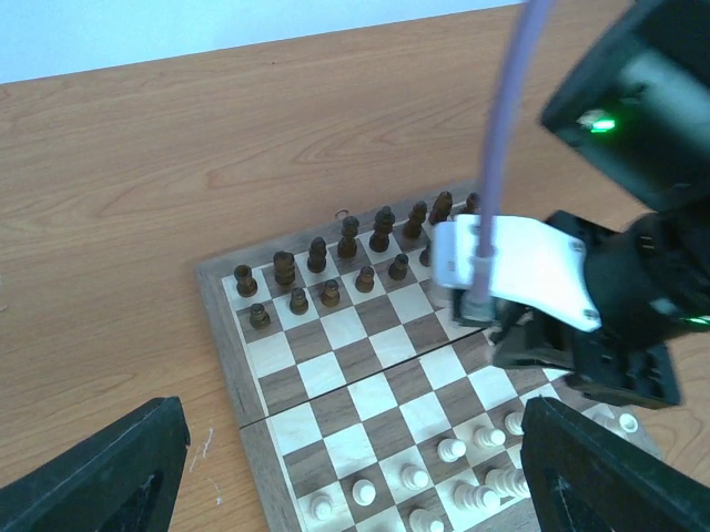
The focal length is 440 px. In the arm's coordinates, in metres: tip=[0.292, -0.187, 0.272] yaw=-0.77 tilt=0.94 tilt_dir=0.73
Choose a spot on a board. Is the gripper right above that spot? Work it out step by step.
Board: pixel (348, 390)
Going straight down, the gripper lands at: (321, 480)
Gap right in the picture ≈ 0.019 m
Gap up in the picture ≈ 0.063 m
Picture right, in the arm's axes = (cos(yaw), sin(yaw)) = (cos(-0.77), sin(-0.77)) = (0.718, -0.696)
Picture up, in the arm's axes = (-sin(yaw), cos(yaw)) = (0.696, 0.718)
Move = gap right · picture right + gap up · picture up = 0.019 · (0.718, -0.696) + 0.063 · (0.696, 0.718) = (0.057, 0.032) m
New position = tip + move = (0.292, -0.187) + (0.057, 0.032) = (0.349, -0.155) m
Distance to move = √(0.057² + 0.032²) = 0.065 m
Lined up (within 0.02 m)? 0.065 ≥ 0.02, so no
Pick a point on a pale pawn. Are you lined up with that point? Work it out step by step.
Pale pawn: pixel (469, 498)
Going straight down, the gripper lands at: (321, 480)
Gap right in the picture ≈ 0.105 m
Gap up in the picture ≈ -0.010 m
Picture right, in the arm's axes = (cos(yaw), sin(yaw)) = (cos(-0.77), sin(-0.77)) = (0.718, -0.696)
Picture up, in the arm's axes = (-sin(yaw), cos(yaw)) = (0.696, 0.718)
Move = gap right · picture right + gap up · picture up = 0.105 · (0.718, -0.696) + (-0.010) · (0.696, 0.718) = (0.068, -0.080) m
New position = tip + move = (0.292, -0.187) + (0.068, -0.080) = (0.360, -0.267) m
Distance to move = √(0.068² + (-0.080)²) = 0.105 m
Lined up (within 0.02 m)? 0.105 ≥ 0.02, so no
